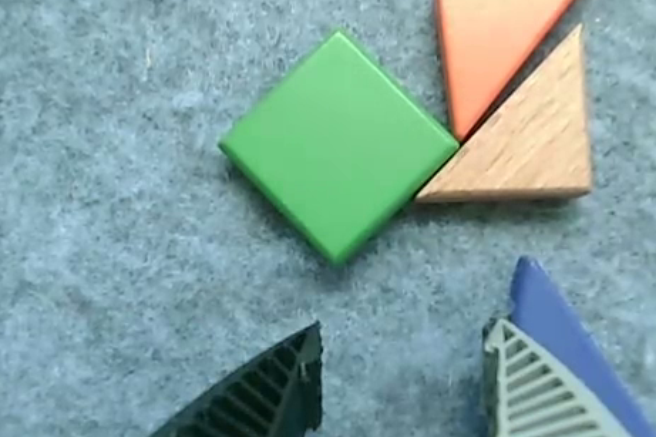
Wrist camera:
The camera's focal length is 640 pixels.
Which side of the photo, bottom or top, should a crop start from so that the green square disappears before the dark blue triangle at (542, 313)?

Top

Is it accurate to tell a viewer of this photo that the green square sits on the right side of the tan triangle at (530, 153)?

No

Using pixel coordinates with the origin at the top-left corner, does the green square have a smaller x value than the dark blue triangle at (542, 313)?

Yes

Which of the green square or the dark blue triangle at (542, 313) survives longer if the picture is cropped downward from its top?

The dark blue triangle

After the wrist spins the camera 180 degrees about its viewing axis, where does the tan triangle at (530, 153) appear, right or left?

Left

